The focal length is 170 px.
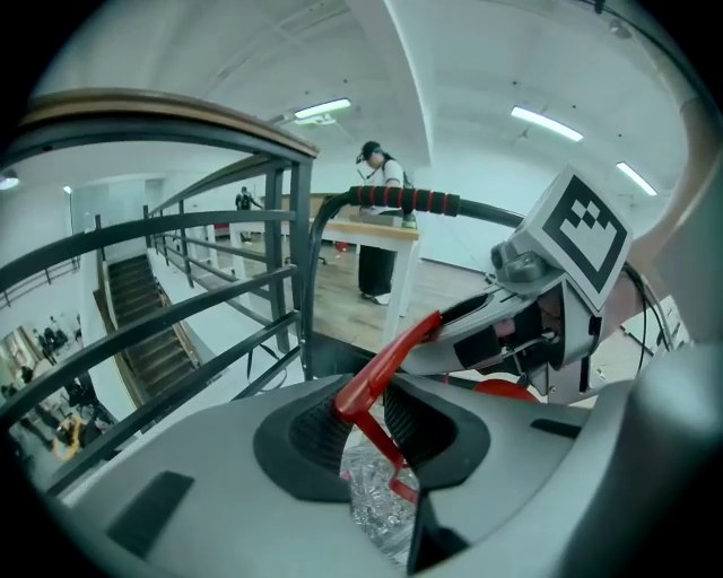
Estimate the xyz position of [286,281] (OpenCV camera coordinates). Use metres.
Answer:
(-1.012, -0.094, 1.974)

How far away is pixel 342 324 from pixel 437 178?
3.74 metres

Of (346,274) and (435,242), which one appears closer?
(346,274)

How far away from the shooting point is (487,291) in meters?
0.14

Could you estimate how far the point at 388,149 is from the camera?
336.8 centimetres

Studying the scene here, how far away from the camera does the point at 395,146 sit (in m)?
3.27

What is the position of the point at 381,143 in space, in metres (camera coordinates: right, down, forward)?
(0.290, -3.487, 3.363)

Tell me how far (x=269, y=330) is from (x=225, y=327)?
2.804ft

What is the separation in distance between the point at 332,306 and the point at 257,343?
1.11 meters

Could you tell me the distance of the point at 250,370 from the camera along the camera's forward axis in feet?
2.18

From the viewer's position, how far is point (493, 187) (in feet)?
9.37

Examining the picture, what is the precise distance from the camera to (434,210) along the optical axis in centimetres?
26.4

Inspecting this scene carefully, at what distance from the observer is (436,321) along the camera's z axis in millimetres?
142

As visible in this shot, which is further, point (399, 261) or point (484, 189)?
point (484, 189)

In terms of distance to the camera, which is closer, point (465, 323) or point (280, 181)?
point (465, 323)

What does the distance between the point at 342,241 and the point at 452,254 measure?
3.74m

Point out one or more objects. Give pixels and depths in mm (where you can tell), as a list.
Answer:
- red carry handle [384, 362]
- person [376, 271]: 1748 mm

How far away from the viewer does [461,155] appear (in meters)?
2.85
